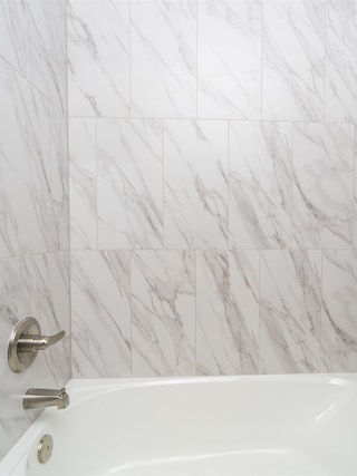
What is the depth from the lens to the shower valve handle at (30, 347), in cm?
85.9
